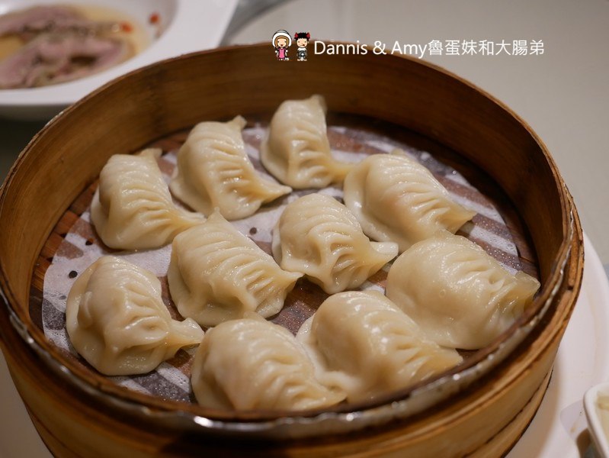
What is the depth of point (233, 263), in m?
0.363
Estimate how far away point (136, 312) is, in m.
0.343
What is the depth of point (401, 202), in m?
0.398
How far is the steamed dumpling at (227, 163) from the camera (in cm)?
43.2
